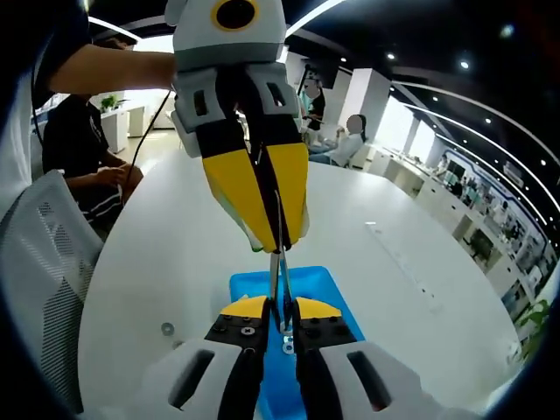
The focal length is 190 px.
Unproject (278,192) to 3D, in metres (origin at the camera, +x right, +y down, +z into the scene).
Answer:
(-0.001, -0.010, 0.081)

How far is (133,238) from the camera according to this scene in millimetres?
233

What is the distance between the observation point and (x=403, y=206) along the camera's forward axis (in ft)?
2.22

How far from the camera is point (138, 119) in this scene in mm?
2549

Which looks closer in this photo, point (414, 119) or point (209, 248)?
point (209, 248)

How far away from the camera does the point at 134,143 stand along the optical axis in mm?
2495

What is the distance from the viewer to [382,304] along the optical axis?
24.8 cm

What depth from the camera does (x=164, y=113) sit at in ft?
10.24

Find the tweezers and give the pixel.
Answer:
[279,278]

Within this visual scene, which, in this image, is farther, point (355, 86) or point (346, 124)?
point (355, 86)

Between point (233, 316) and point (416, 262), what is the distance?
47.1cm

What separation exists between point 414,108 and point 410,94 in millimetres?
783

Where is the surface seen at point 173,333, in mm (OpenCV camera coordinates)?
(-121, 134, 148)

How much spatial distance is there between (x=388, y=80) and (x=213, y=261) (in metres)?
4.90

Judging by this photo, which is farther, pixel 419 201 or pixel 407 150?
pixel 407 150

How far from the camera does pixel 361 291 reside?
0.877 feet

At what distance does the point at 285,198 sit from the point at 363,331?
0.24 metres

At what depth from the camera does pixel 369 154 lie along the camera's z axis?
13.231 feet
